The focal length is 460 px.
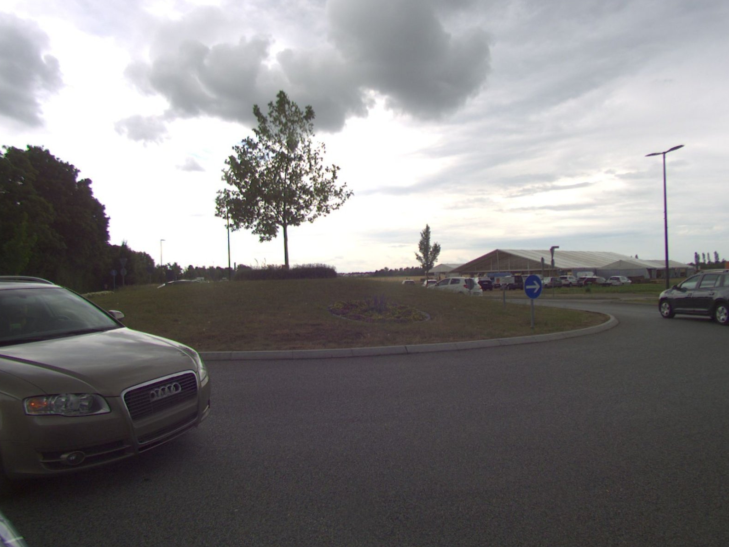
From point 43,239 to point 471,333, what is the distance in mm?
35714

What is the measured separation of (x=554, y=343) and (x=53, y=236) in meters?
44.1

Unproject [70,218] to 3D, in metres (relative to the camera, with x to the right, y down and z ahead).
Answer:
(-28.71, -5.24, 43.35)

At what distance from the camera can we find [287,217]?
61.9 feet

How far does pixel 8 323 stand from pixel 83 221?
153 ft

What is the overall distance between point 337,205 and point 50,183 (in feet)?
116

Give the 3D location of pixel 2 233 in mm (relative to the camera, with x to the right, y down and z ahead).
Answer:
(-26863, -2898, 32724)

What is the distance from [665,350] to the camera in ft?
28.1

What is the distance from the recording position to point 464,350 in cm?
840

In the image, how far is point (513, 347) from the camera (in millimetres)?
8783

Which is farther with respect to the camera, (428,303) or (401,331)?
(428,303)

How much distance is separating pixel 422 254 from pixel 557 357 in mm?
30376

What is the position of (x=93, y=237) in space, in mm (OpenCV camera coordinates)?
(-28486, -3696, 46722)

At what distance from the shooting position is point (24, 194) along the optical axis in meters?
36.6

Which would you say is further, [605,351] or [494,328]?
[494,328]

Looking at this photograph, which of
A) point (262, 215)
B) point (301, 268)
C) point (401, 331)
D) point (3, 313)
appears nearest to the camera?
point (3, 313)

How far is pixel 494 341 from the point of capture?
8.85 m

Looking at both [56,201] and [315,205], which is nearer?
[315,205]

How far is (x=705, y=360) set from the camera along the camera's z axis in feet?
25.0

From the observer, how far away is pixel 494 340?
30.8 ft

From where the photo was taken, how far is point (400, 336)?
31.9 ft

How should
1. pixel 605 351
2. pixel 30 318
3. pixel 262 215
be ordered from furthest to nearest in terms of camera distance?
1. pixel 262 215
2. pixel 605 351
3. pixel 30 318

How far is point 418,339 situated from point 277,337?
286 centimetres
